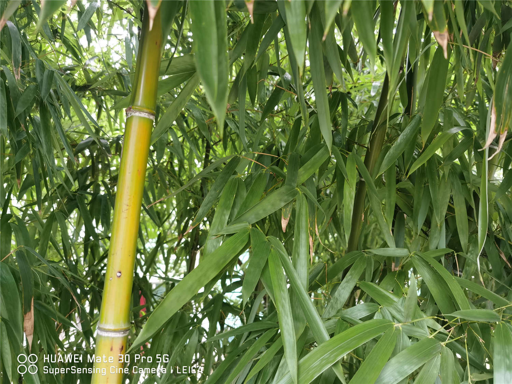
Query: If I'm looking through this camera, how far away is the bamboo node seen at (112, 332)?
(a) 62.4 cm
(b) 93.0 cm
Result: b
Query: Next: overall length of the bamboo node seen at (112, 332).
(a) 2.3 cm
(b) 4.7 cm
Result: b
